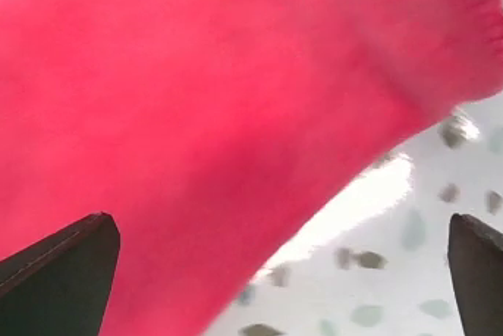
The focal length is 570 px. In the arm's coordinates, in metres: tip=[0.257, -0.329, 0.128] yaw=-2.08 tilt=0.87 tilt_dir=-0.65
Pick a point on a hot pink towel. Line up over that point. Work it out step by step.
Hot pink towel: at (176, 82)
Where the gripper would land: (248, 191)
Gap right in the image ≈ -0.030 m
Gap up in the image ≈ 0.046 m
Image right, in the arm's axes = (cos(yaw), sin(yaw)) = (cos(-2.08), sin(-2.08)) = (-0.487, -0.873)
Image up, in the arm's axes = (-sin(yaw), cos(yaw)) = (0.873, -0.487)
Move = gap right · image right + gap up · image up = -0.030 · (-0.487, -0.873) + 0.046 · (0.873, -0.487) = (0.055, 0.004) m
New position = tip + move = (0.257, -0.329) + (0.055, 0.004) = (0.312, -0.325) m
Distance to move = √(0.055² + 0.004²) = 0.055 m
Lined up already (within 0.02 m)? 0.055 ≥ 0.02, so no
